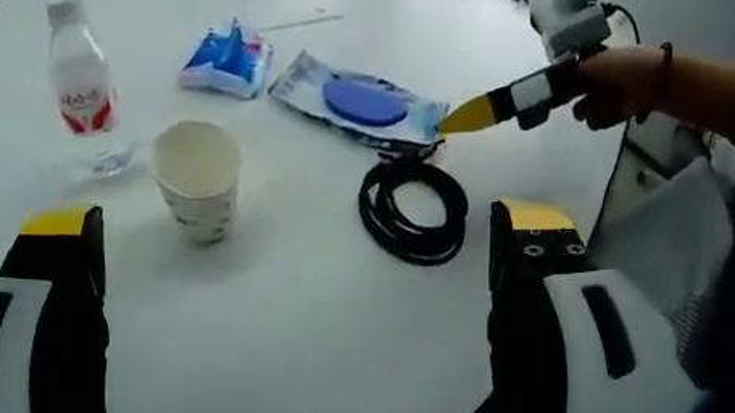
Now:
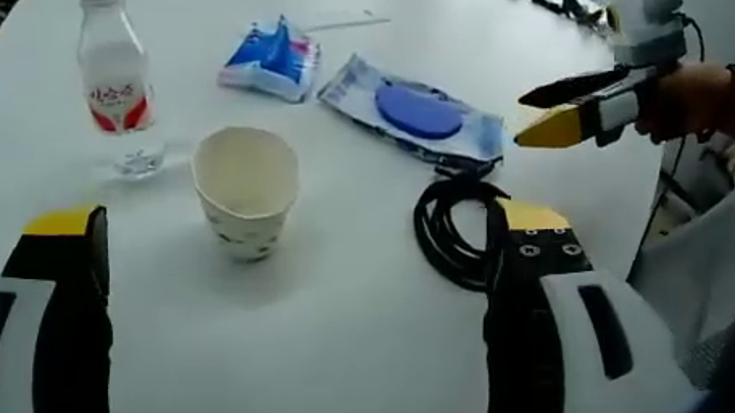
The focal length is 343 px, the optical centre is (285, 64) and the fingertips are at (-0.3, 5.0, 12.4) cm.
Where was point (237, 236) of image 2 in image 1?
[191, 217]
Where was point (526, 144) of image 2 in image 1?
[446, 129]
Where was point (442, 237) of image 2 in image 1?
[385, 217]
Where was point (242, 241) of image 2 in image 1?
[196, 222]
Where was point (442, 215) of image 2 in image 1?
[385, 196]
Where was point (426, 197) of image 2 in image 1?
[369, 180]
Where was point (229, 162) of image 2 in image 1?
[181, 151]
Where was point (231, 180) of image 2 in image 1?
[183, 167]
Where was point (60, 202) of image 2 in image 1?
[44, 201]
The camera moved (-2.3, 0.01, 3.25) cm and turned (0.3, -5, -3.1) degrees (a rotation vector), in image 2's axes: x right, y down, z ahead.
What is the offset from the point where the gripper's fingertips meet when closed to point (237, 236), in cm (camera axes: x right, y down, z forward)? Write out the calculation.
Match in image 1: (191, 217)
Lens distortion: noticeable, but triangulation still works here
Corrected for the turn = (191, 217) rotated by (-0.3, 5, 3.1) degrees = (214, 212)
Disparity in y = 212 - 236 = -24 px
Pixels from centre = 212 - 64 = 148 px
Depth = (focal length * move down - pixels from centre * move ahead) / disparity = (343 * 0.01 - 148 * 3.25) / (-24) = (3.43 - 481) / (-24) = -477.57 / (-24) = 19.9 cm
Right of the camera ≈ -3.1 cm
Down from the camera ≈ 11.0 cm
From the fingertips = (right, down, depth) - fingertips = (-3.1, 11.0, 19.9) - (-0.3, 5.0, 12.4) = (-2.8, 6.0, 7.5) cm
Would the fingertips close on that exact spot? no
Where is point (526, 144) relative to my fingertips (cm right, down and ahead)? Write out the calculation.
Match in image 1: (446, 129)
Lens distortion: too large to triangulate
Estimated depth ≈ 18.2 cm
Right of the camera ≈ 16.0 cm
Down from the camera ≈ 5.3 cm
From the fingertips = (right, down, depth) - fingertips = (16.0, 5.3, 18.2) - (-0.3, 5.0, 12.4) = (16.3, 0.3, 5.8) cm
Would the fingertips close on that exact spot? no
